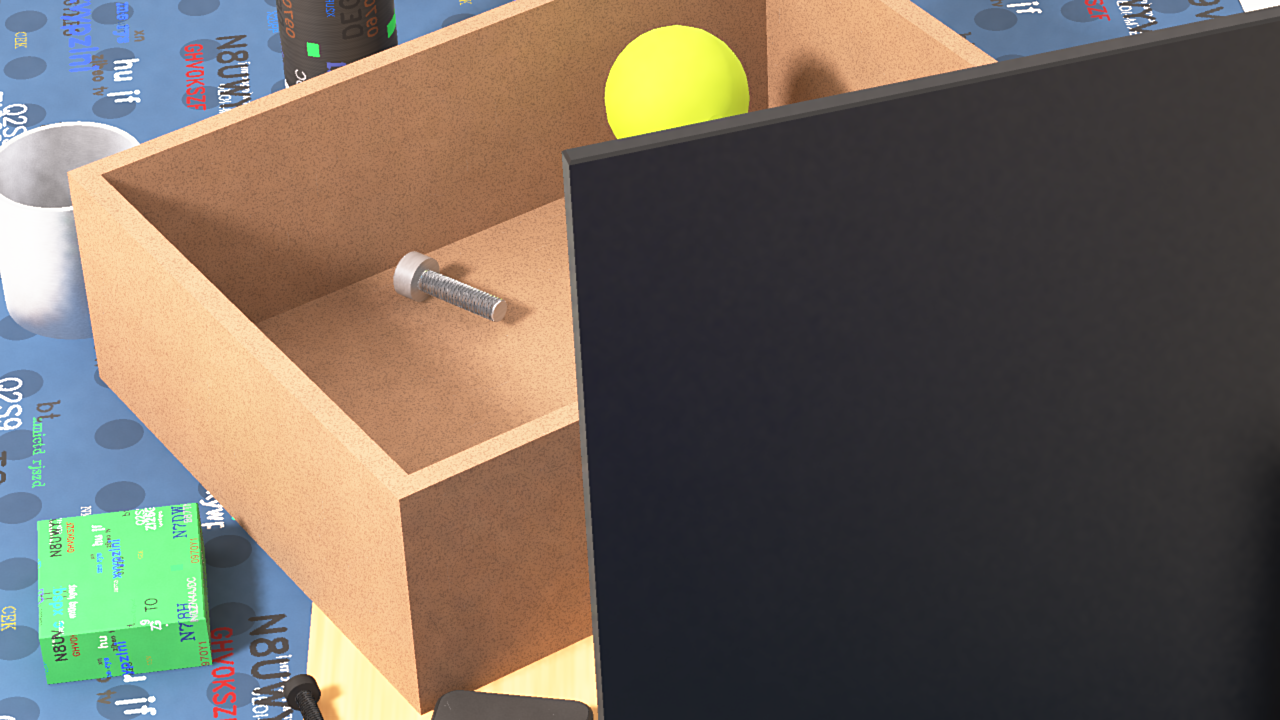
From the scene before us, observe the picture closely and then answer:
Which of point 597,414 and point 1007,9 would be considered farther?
point 1007,9

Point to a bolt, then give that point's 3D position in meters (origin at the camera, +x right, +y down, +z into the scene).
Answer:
[429,281], at (-0.103, -0.038, 1.862)

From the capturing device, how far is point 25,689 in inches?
65.51

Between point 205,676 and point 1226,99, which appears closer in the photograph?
point 1226,99

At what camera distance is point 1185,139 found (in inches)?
46.92

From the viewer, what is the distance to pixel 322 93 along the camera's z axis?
5.965 feet

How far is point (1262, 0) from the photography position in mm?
3409

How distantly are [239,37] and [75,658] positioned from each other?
526 mm

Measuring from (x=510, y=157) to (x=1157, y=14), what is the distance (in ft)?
1.277

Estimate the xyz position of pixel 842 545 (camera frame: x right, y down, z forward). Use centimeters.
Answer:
(6.6, 6.1, 124.8)

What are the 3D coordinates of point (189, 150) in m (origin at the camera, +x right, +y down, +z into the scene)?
(-0.212, -0.098, 1.789)

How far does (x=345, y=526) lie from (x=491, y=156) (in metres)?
0.324

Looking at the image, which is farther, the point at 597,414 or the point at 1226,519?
the point at 1226,519

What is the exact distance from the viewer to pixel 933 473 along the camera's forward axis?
4.073 feet

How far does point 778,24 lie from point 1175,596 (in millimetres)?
703

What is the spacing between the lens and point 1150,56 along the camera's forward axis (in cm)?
116.9

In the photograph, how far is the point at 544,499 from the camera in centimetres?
161.6

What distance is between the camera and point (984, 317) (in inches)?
47.62
